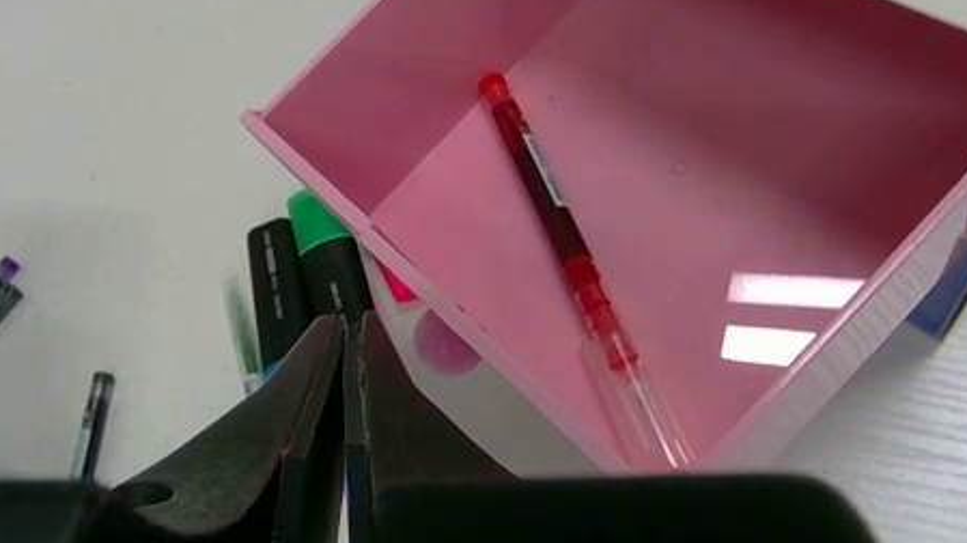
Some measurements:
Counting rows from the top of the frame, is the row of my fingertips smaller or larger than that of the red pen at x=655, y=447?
Smaller.

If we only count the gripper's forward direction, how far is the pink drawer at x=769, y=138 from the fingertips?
9.6 cm.

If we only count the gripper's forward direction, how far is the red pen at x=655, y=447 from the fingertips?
1.5 cm.

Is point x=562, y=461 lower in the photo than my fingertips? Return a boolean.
True.

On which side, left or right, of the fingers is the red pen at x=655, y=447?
Right.

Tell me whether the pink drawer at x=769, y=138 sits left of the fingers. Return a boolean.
False

